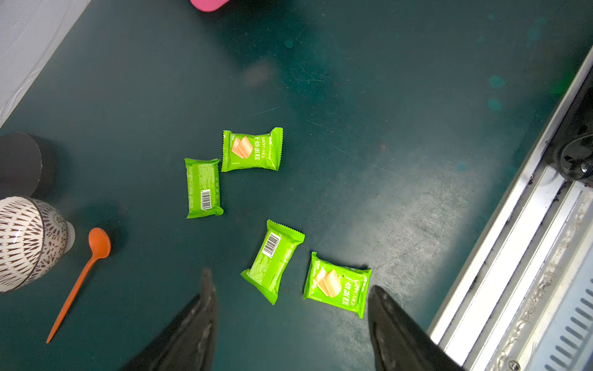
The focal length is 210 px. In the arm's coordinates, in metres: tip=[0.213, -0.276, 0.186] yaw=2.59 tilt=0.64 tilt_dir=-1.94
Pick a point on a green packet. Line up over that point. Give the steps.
Green packet: at (283, 238)
Spot straight below the gripper: (312, 244)
Error right in the picture ≈ -0.036 m
Error up in the picture ≈ 0.009 m
Picture right, in the arm's axes = (cos(yaw), sin(yaw)) = (cos(2.59), sin(2.59)) = (-0.852, 0.524)
Picture up, in the arm's axes = (-sin(yaw), cos(yaw)) = (-0.524, -0.852)
Move = error right × picture right + error up × picture up = -0.036 × (-0.852, 0.524) + 0.009 × (-0.524, -0.852) = (0.026, -0.027) m
Target = tip + move = (0.213, -0.276) + (0.026, -0.027) = (0.239, -0.303) m
Length of the move = √(0.026² + (-0.027)²) = 0.037 m
Lined up to begin with (within 0.02 m)? 0.037 ≥ 0.02, so no
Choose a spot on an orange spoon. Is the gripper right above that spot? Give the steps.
Orange spoon: at (99, 242)
Spot straight below the gripper: (312, 244)
Error right in the picture ≈ -0.299 m
Error up in the picture ≈ 0.001 m
Picture right, in the arm's axes = (cos(yaw), sin(yaw)) = (cos(2.59), sin(2.59)) = (-0.852, 0.524)
Picture up, in the arm's axes = (-sin(yaw), cos(yaw)) = (-0.524, -0.852)
Move = error right × picture right + error up × picture up = -0.299 × (-0.852, 0.524) + 0.001 × (-0.524, -0.852) = (0.254, -0.158) m
Target = tip + move = (0.213, -0.276) + (0.254, -0.158) = (0.467, -0.434) m
Length of the move = √(0.254² + (-0.158)²) = 0.299 m
Lined up (within 0.02 m)? 0.299 ≥ 0.02, so no
